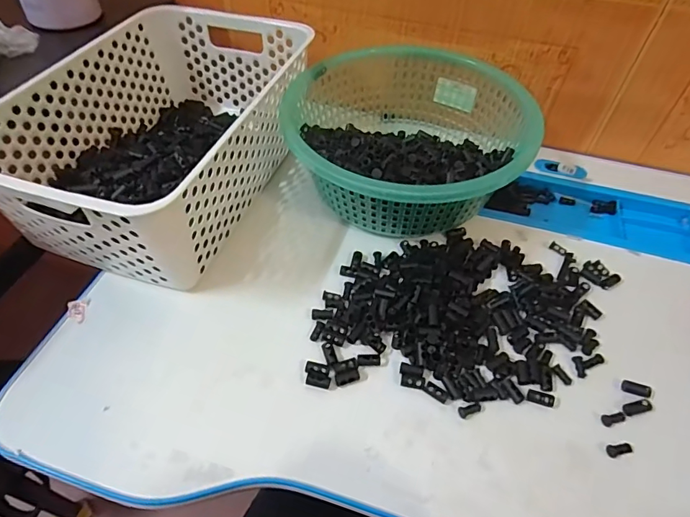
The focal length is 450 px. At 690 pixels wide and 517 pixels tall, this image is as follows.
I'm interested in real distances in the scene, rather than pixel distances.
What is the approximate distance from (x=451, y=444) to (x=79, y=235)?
316mm

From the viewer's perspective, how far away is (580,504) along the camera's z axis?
288 millimetres

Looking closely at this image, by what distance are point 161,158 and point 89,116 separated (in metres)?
0.114

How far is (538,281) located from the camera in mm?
395

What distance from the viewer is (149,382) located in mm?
334

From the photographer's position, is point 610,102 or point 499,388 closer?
point 499,388

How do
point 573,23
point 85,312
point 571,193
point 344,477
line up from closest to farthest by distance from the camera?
point 344,477
point 85,312
point 573,23
point 571,193

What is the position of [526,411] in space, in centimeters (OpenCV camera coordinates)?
(13.2, 11.1, 32.5)

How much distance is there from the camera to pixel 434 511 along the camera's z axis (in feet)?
0.931

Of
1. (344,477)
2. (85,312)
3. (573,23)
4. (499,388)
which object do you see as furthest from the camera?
(573,23)

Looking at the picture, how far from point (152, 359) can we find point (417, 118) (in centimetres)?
39.3

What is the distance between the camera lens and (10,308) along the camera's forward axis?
55.9 centimetres

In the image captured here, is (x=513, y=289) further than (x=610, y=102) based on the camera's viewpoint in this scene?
No

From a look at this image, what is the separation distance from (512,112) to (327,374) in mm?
315

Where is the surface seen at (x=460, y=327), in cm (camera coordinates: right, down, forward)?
(9.3, 5.5, 35.8)

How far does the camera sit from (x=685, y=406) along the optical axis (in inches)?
12.84

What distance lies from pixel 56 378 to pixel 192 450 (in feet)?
0.401

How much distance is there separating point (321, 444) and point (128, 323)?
183 millimetres

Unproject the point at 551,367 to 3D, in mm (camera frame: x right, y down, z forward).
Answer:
(159, 84, 344)

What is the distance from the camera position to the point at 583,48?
1.512 feet

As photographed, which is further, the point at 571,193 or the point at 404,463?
the point at 571,193

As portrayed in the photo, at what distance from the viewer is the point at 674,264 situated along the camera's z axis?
16.66 inches

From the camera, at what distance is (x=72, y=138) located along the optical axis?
439 millimetres
